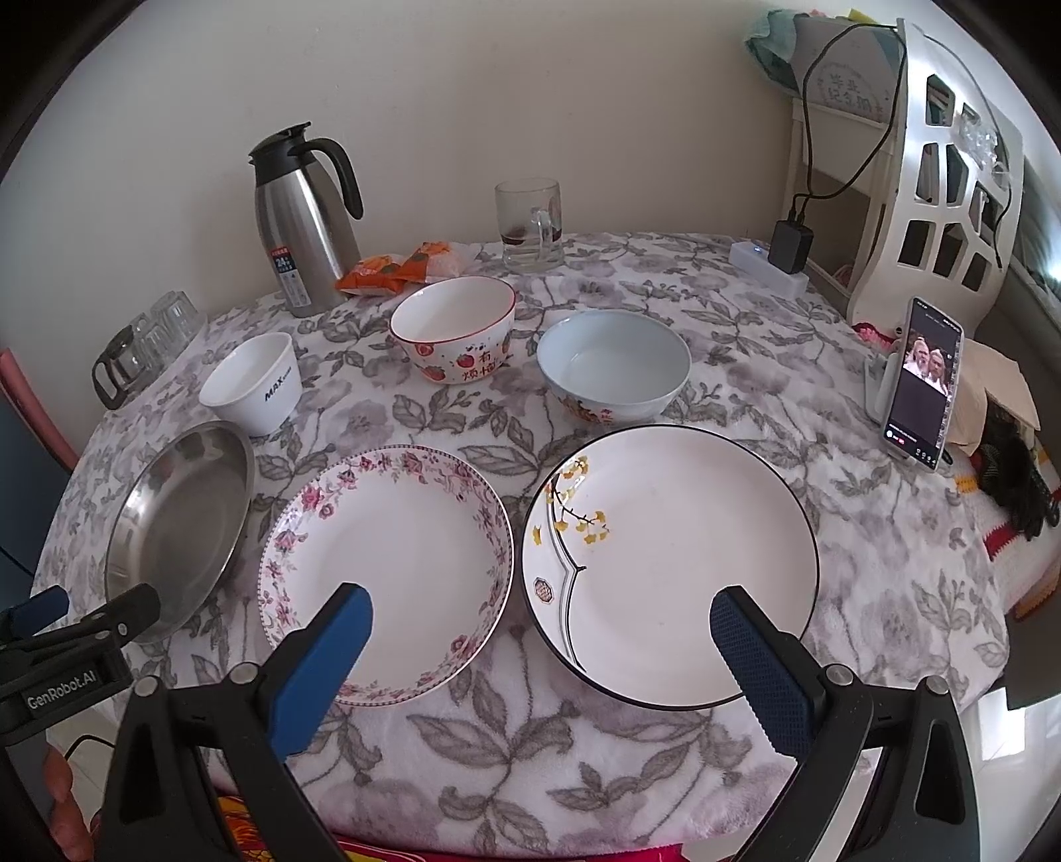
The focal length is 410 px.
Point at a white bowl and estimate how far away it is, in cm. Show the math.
Location: (613, 366)
Endpoints: (540, 367), (690, 367)
Size in pixels = 690 - 540 = 150 px
Real size ≈ 11.2 cm
Depth = focal length * real size / size in pixels = 410 * 11.2 / 150 = 30.6 cm
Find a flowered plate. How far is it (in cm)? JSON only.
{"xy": [403, 522], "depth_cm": 27.6}
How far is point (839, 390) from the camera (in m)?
0.324
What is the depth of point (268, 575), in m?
0.232
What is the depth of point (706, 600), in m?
0.227
